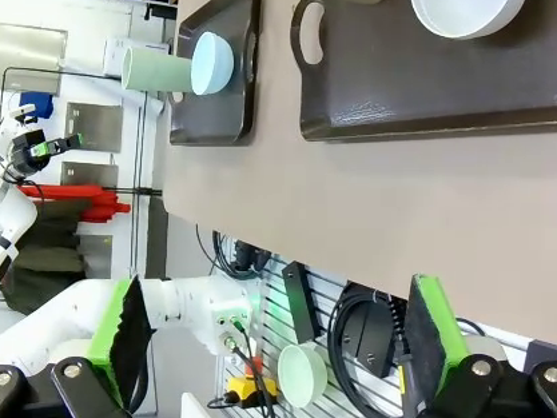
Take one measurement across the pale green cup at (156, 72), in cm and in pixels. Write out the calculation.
Actual size ≈ 7.6 cm
Opposite edges: (156, 89), (158, 51)
Size in the image = √((158 − 156)² + (89 − 51)²) = 38 px
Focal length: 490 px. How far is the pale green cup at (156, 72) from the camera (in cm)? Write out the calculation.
Depth = focal length × actual size ÷ size in the image = 490 × 7.6 ÷ 38 = 98.0 cm
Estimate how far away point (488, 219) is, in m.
0.381
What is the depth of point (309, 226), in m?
0.621
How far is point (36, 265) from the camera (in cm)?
374.5
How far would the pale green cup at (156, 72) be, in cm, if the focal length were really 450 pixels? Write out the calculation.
Depth = focal length × actual size ÷ size in the image = 450 × 7.6 ÷ 38 = 90.0 cm
